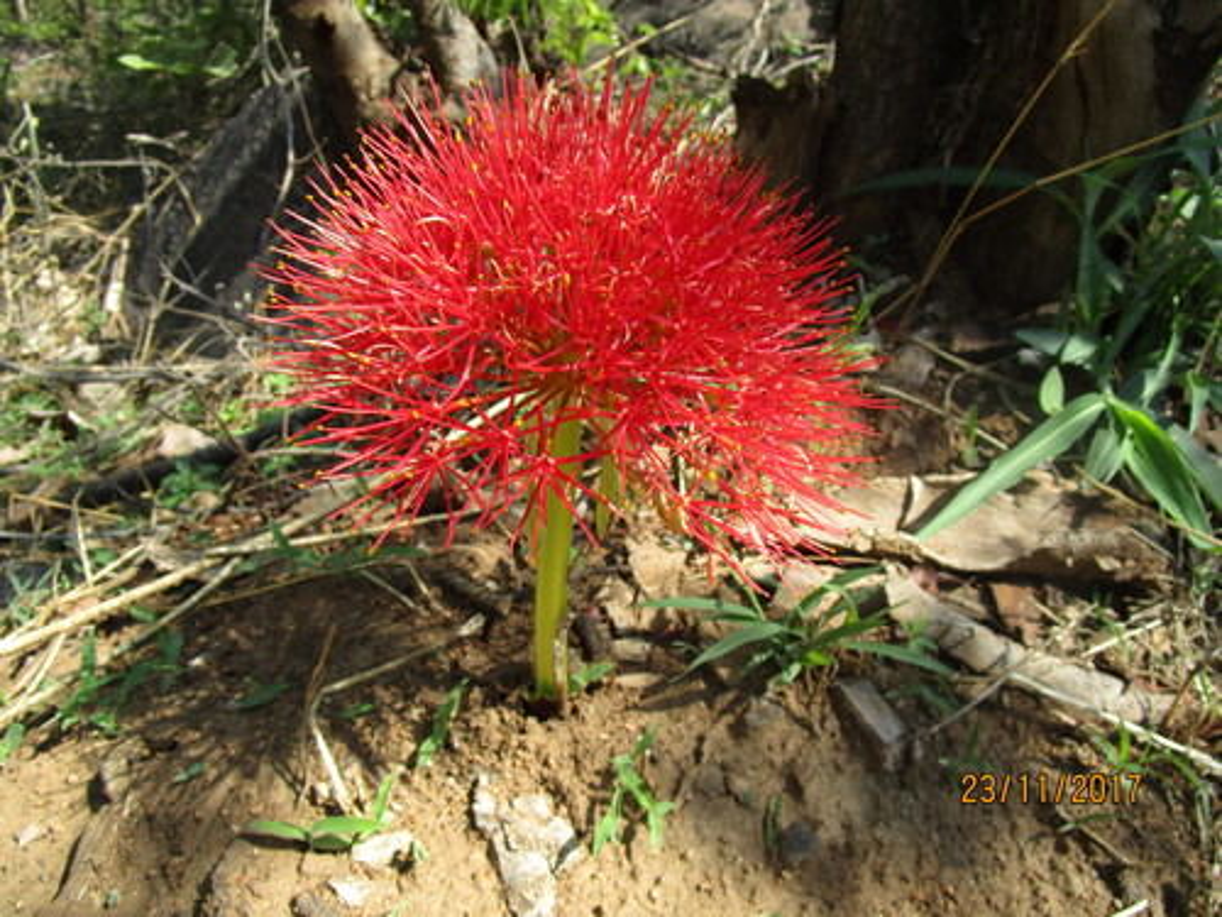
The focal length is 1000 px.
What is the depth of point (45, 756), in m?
0.31
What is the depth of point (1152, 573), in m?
0.33
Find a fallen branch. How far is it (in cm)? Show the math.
Location: (1020, 659)
Edge pixels: (888, 600), (1159, 720)
Size in the image = sqrt((1159 - 888)^2 + (720 - 600)^2) = 296 px
Physical size: about 9.3 cm
Depth = focal length * physical size / size in the image = 1000 * 9.3 / 296 = 31.4 cm
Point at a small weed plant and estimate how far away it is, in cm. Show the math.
Location: (802, 629)
Edge pixels: (646, 605), (949, 671)
Size in the image = sqrt((949 - 646)^2 + (671 - 605)^2) = 310 px
Physical size: about 9.3 cm
Depth = focal length * physical size / size in the image = 1000 * 9.3 / 310 = 30.0 cm
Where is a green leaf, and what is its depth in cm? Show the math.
Location: (1020, 460)
Edge pixels: (917, 539), (1105, 397)
Size in the image = sqrt((1105 - 917)^2 + (539 - 397)^2) = 236 px
Physical size: about 8.3 cm
Depth = focal length * physical size / size in the image = 1000 * 8.3 / 236 = 35.2 cm
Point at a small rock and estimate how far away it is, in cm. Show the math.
Location: (876, 722)
Edge pixels: (849, 683), (903, 764)
Size in the image = sqrt((903 - 849)^2 + (764 - 683)^2) = 97 px
Physical size: about 2.9 cm
Depth = focal length * physical size / size in the image = 1000 * 2.9 / 97 = 29.9 cm
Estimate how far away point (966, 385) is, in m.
0.42
